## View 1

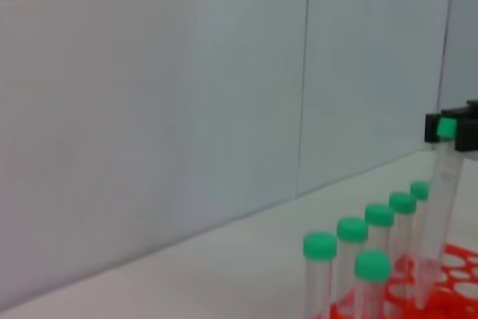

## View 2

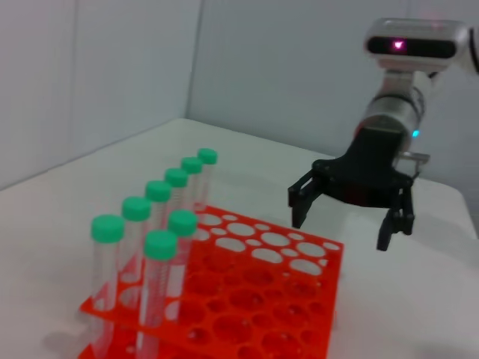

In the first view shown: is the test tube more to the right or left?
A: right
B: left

A

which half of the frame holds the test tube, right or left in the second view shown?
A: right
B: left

B

